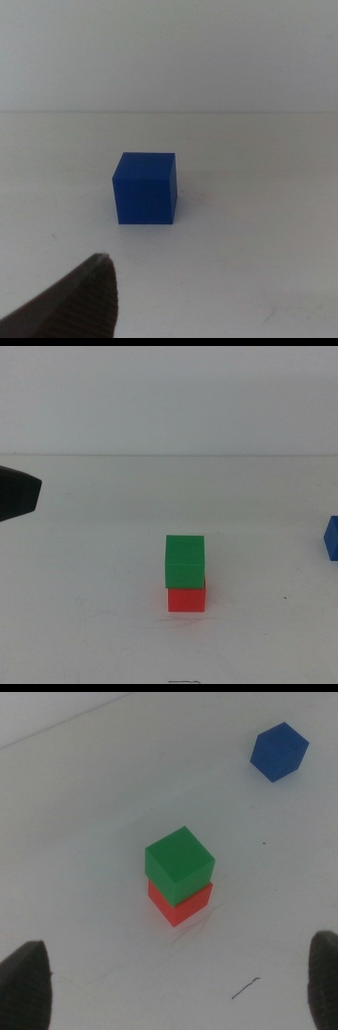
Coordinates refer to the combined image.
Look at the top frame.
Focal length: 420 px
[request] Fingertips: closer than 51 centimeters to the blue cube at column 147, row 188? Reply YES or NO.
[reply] YES
